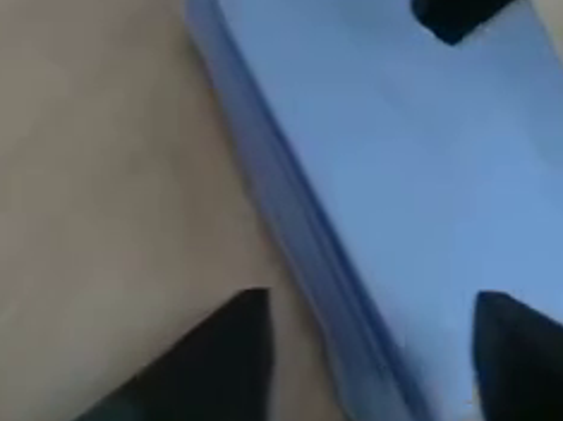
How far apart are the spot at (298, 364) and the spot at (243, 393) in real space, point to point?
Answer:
About 3.3cm.
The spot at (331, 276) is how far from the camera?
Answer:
11.2cm or so.
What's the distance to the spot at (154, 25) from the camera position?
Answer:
It's about 12.2cm away.
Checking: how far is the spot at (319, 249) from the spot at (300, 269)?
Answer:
They're about 0.5cm apart.
